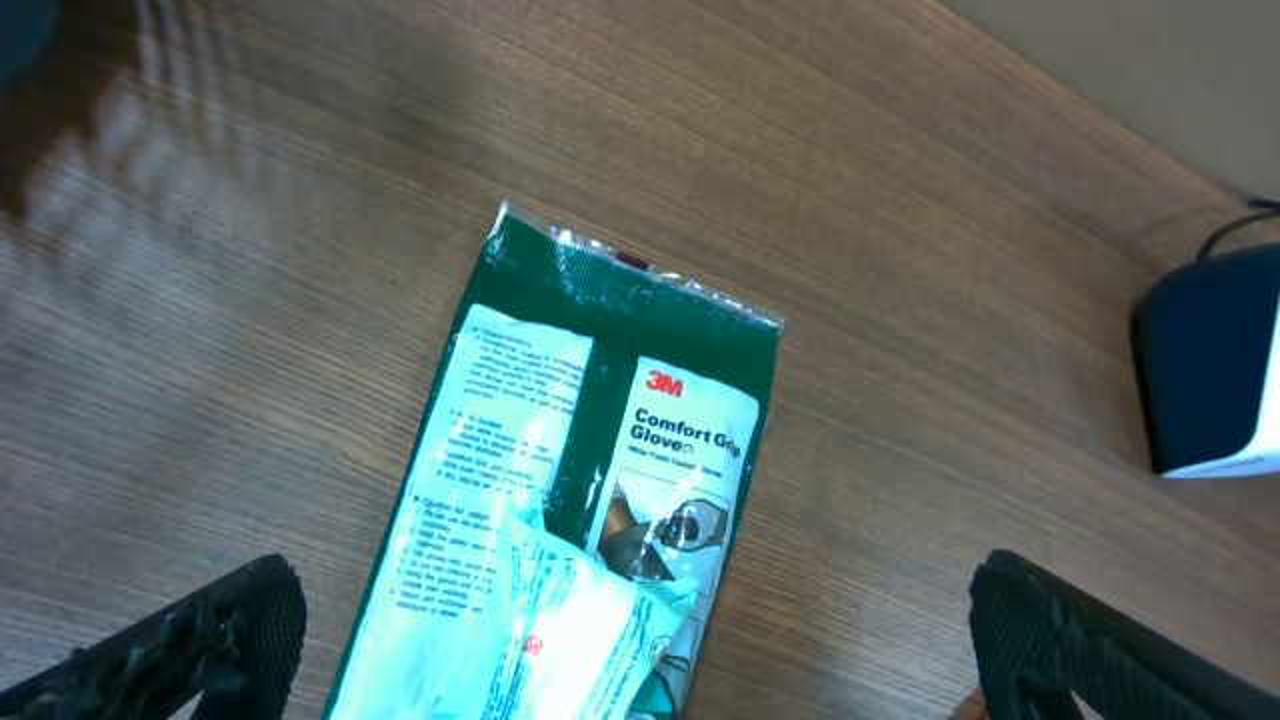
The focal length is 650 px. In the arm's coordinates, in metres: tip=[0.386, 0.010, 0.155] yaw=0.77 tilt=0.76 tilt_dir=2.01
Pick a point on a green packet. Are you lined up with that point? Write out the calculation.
Green packet: pixel (563, 531)
Spot straight below the gripper: (521, 552)
Error right in the picture ≈ 0.015 m
Error up in the picture ≈ 0.007 m
Picture right, in the arm's axes = (cos(yaw), sin(yaw)) = (cos(0.77), sin(0.77)) = (0.718, 0.696)
Picture up, in the arm's axes = (-sin(yaw), cos(yaw)) = (-0.696, 0.718)
Move = error right * picture right + error up * picture up = 0.015 * (0.718, 0.696) + 0.007 * (-0.696, 0.718) = (0.006, 0.015) m
New position = tip + move = (0.386, 0.010) + (0.006, 0.015) = (0.392, 0.025) m
Length of the move = sqrt(0.006^2 + 0.015^2) = 0.016 m
Lined up (within 0.02 m)? 0.016 < 0.02, so yes
